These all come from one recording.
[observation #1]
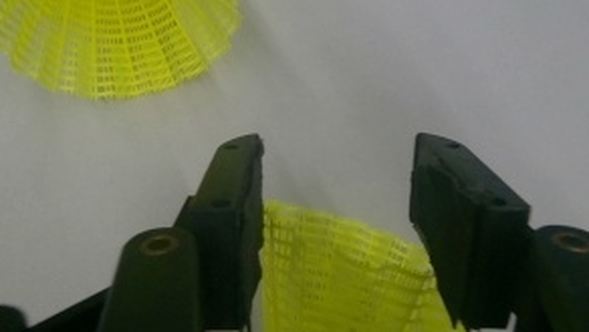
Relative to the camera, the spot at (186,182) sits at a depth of 0.145m.
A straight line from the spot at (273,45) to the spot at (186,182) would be 0.059m long.
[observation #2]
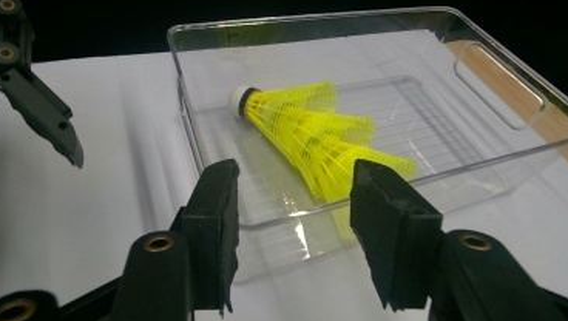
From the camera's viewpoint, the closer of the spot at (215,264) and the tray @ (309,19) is the spot at (215,264).
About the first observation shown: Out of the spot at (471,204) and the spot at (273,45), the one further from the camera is the spot at (273,45).
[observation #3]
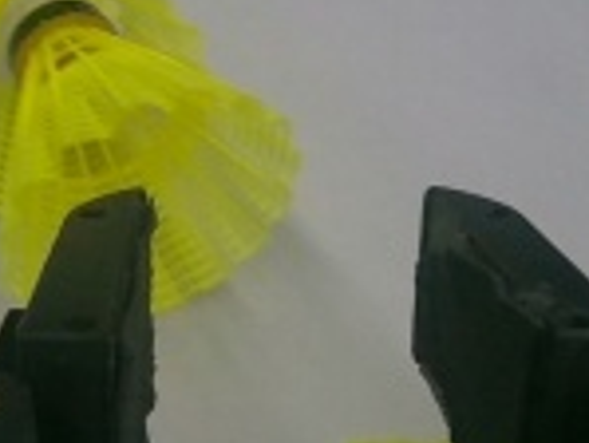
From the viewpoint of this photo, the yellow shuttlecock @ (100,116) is 0.177m away.
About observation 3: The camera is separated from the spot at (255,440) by 0.185m.
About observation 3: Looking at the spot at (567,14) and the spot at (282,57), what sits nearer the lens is the spot at (282,57).
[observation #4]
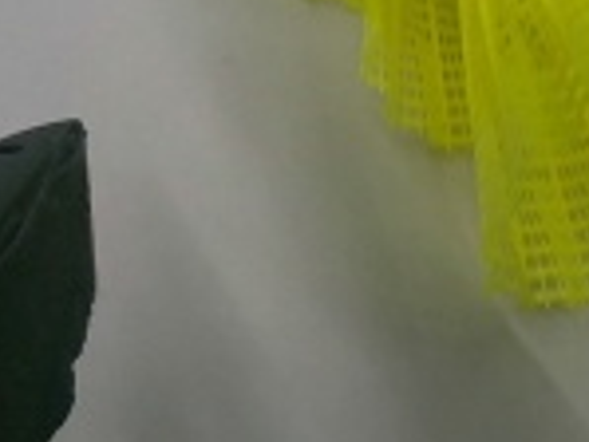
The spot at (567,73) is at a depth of 0.107m.
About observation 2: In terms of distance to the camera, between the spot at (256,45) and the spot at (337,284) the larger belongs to the spot at (256,45).
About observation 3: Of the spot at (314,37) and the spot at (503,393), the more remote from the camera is the spot at (314,37).
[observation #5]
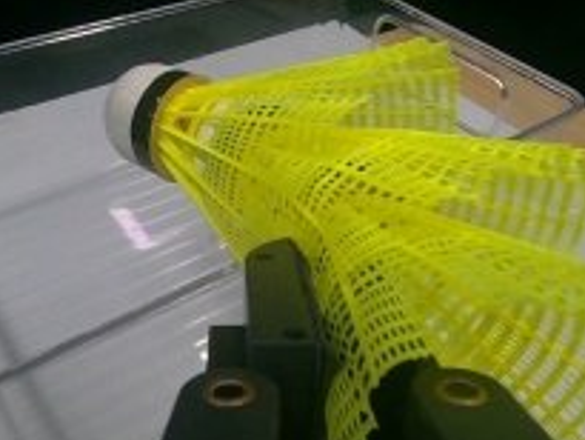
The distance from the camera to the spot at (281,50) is 0.365m.
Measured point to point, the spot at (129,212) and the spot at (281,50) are 0.137m apart.
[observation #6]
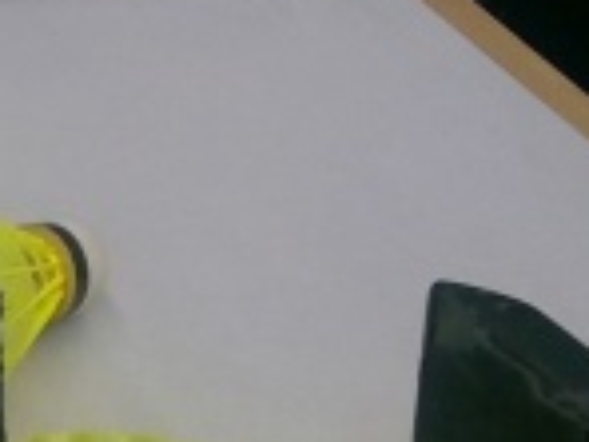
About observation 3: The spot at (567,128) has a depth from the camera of 0.258m.
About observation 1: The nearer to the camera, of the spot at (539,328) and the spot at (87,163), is the spot at (539,328).
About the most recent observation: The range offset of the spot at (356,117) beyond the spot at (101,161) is 0.095m.
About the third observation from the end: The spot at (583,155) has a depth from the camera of 0.104m.
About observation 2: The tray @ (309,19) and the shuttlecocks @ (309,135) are 0.097m apart.
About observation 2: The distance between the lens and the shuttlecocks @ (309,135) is 0.228m.
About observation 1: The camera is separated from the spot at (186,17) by 0.152m.
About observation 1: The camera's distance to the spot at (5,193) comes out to 0.138m.
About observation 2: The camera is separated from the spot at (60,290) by 0.180m.
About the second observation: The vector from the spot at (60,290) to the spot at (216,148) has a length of 0.136m.
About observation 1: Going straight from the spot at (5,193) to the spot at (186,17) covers 0.082m.
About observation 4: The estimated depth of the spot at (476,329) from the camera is 0.124m.
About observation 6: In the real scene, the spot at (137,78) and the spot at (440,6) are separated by 0.272m, point to point.
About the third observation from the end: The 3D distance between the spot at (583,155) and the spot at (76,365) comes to 0.071m.
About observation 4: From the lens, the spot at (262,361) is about 0.120m away.
